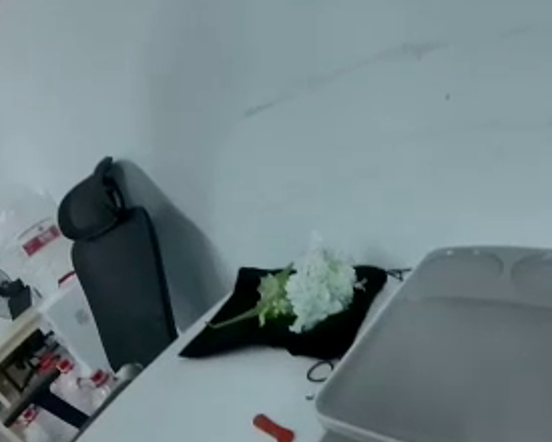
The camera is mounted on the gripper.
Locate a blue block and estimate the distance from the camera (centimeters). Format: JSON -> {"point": null, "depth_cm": null}
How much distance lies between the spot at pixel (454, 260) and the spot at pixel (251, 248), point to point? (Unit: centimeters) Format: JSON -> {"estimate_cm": 42.7}
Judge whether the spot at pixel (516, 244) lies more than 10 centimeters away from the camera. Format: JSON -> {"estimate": true}
